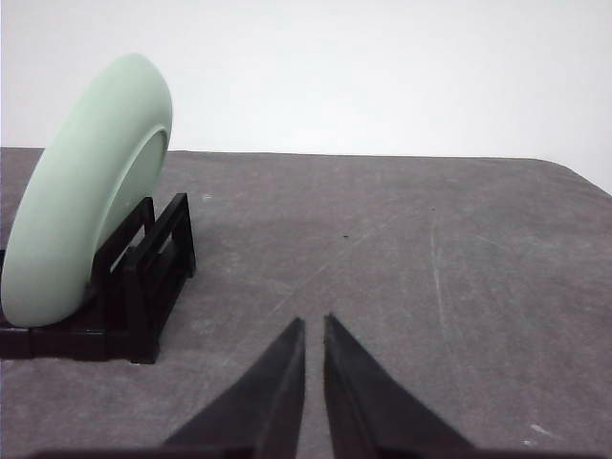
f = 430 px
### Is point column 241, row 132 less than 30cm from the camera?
No

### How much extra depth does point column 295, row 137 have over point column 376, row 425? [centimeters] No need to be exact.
Around 64cm

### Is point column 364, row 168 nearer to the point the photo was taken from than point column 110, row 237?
No

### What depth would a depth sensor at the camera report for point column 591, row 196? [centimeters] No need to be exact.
Around 59cm

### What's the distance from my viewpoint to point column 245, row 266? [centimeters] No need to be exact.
Around 41cm

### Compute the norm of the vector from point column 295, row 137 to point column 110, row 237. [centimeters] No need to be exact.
Around 47cm

